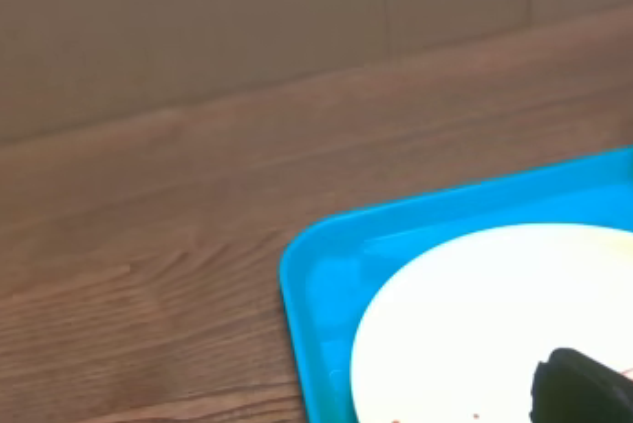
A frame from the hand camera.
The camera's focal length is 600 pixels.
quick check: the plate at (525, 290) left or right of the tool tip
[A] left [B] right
[B]
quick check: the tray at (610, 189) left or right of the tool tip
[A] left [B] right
[B]
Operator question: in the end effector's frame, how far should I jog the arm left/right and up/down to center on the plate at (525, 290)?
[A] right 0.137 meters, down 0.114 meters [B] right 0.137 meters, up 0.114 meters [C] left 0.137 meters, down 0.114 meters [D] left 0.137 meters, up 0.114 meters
[A]
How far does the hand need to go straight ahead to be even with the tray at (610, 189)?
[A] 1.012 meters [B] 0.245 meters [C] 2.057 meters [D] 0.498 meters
[B]
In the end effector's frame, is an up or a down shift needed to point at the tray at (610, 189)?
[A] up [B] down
[B]
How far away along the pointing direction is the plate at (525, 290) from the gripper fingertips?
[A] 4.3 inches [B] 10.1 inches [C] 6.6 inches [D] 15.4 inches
[C]
